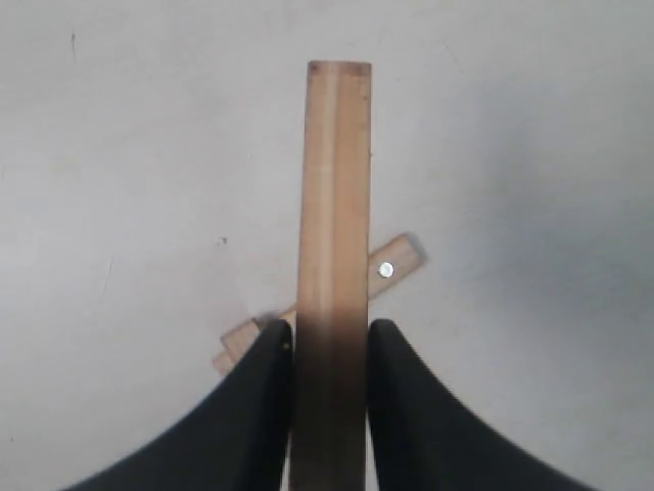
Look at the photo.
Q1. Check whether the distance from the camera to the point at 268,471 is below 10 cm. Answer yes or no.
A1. yes

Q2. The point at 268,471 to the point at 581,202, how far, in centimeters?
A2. My estimate is 25.2 cm.

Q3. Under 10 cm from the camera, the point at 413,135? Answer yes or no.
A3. no

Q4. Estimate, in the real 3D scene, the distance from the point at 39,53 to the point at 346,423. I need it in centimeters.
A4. 22.9 cm

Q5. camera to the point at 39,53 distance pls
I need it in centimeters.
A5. Maybe 24.0 cm.

